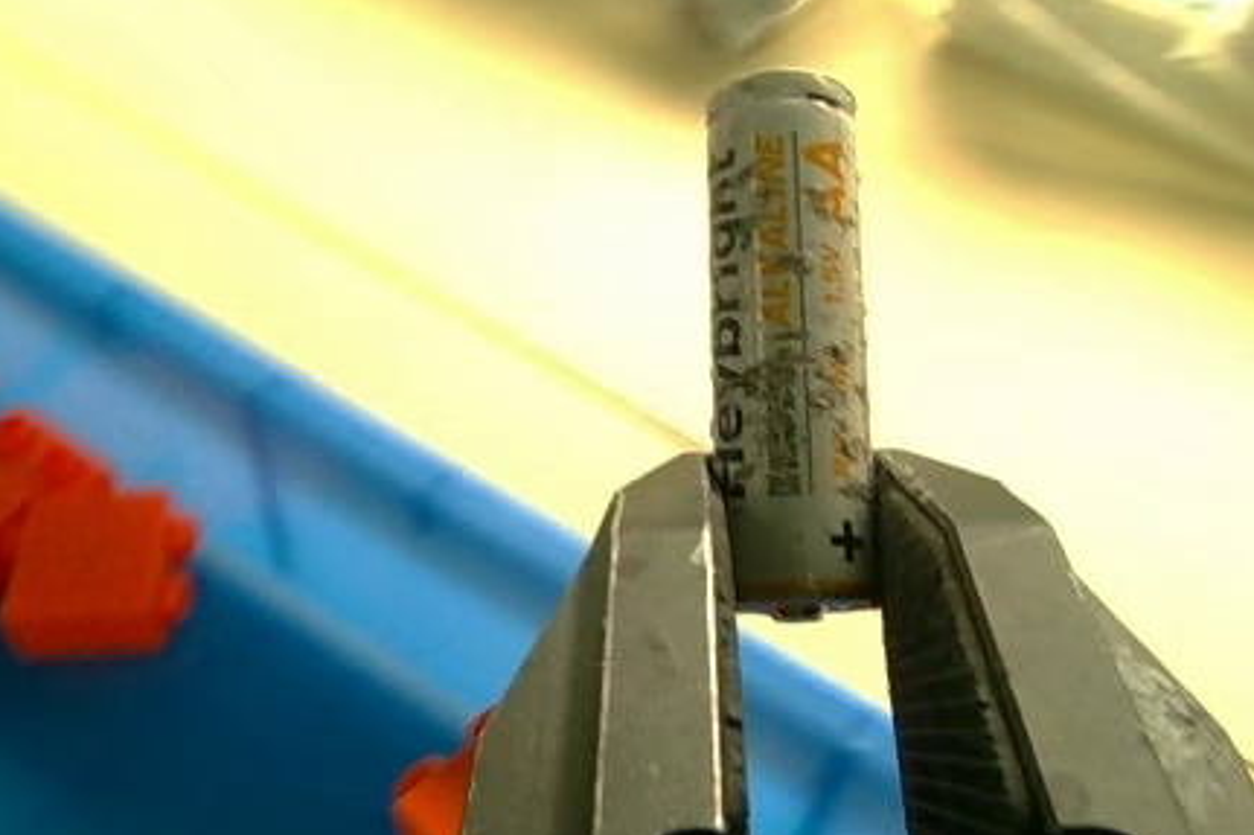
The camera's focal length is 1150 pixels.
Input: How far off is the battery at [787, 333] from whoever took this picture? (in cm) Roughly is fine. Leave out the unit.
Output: 10
